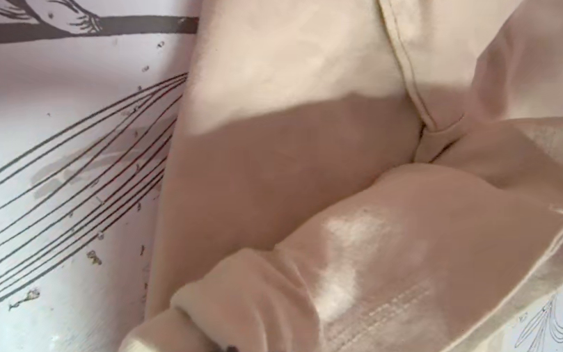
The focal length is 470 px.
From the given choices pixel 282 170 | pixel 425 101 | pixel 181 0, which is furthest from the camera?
pixel 425 101

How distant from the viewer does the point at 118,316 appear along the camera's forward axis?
167mm

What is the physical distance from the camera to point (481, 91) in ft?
0.705

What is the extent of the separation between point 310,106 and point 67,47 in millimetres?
85

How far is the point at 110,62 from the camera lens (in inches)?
5.67

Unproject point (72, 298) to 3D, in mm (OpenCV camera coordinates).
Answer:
(-69, 37, 157)

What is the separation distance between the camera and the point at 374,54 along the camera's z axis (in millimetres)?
180

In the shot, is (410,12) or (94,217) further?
(410,12)

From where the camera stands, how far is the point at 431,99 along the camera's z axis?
0.632ft

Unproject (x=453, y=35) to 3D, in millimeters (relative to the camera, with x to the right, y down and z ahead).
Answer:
(68, -54, 187)

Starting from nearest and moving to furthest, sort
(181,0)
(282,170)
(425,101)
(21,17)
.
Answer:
(21,17), (181,0), (282,170), (425,101)

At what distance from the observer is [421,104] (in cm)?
19.3

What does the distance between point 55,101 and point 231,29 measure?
0.059 metres

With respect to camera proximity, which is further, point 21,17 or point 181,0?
point 181,0

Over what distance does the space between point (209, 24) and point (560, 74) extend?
19.2 cm

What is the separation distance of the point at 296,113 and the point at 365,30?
0.041 metres

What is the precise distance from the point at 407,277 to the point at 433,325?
0.046ft

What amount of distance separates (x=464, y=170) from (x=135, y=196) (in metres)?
0.124

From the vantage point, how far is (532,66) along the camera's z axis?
233 millimetres

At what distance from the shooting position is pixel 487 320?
158 millimetres

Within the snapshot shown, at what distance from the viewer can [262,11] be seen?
152 millimetres

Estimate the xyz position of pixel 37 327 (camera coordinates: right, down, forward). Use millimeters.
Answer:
(-79, 45, 152)

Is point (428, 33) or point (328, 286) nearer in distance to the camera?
point (328, 286)
